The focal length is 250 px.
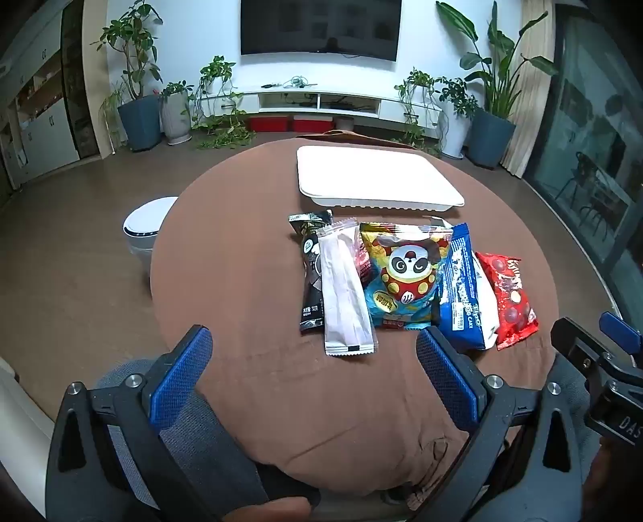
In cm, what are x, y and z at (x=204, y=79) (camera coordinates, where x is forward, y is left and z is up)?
(157.1, 97.7, 152.6)

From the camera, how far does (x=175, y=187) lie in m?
1.302

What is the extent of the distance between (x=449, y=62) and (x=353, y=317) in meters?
2.503

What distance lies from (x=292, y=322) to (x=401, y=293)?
109 mm

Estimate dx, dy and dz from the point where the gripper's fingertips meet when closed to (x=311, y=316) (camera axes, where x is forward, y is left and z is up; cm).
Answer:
(10.0, 0.5, -2.4)

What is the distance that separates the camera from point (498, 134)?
1.579 meters

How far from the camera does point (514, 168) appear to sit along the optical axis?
186.2 cm

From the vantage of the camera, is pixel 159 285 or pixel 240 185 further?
pixel 240 185

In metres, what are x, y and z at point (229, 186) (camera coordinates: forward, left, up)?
(0.407, 0.156, 0.122)

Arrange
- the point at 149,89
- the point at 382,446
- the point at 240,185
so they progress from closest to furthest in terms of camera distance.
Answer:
the point at 382,446, the point at 240,185, the point at 149,89

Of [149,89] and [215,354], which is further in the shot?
[149,89]

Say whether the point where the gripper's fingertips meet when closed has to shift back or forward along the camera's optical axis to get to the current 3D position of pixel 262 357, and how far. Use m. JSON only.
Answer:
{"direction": "forward", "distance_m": 0.080}

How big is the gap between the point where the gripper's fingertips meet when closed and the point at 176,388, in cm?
8.2

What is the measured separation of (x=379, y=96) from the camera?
5.417 ft

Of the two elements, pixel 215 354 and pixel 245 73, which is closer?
pixel 215 354

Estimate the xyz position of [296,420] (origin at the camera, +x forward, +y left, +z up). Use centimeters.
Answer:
(17.2, 1.8, -13.8)

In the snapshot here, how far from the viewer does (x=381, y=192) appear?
38.4cm

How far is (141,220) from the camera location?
63.6 cm

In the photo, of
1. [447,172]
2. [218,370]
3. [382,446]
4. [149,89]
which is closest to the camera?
[382,446]

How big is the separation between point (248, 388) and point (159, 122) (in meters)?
2.497

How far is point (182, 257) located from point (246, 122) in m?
2.031

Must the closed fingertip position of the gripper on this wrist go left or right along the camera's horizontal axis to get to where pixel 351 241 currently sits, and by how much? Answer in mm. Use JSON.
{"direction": "right", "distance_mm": 34}

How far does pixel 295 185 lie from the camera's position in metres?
0.414

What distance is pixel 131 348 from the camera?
63.6cm

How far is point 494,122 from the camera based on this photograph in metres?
1.509

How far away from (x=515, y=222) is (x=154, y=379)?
588mm

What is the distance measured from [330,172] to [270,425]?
39.4 centimetres
